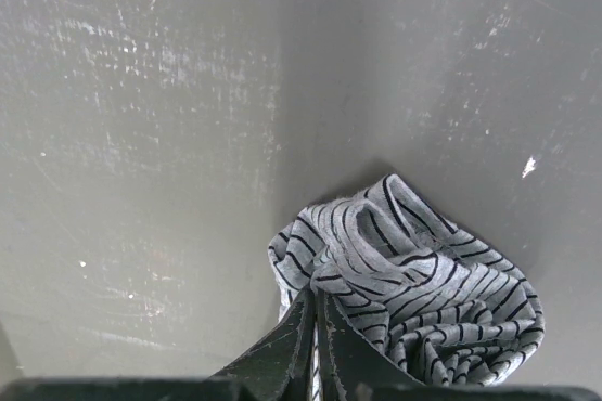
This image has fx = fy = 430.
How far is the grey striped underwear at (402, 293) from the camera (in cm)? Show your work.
Real size ≈ 9.1 cm
Endpoints: (298, 215), (508, 374)
Size in pixels = √((508 − 298)² + (374 − 215)²) = 263 px
Depth = focal length × real size / size in pixels = 430 × 9.1 / 263 = 14.9 cm
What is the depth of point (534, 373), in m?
0.17
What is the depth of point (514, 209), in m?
0.13
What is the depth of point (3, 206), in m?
0.14
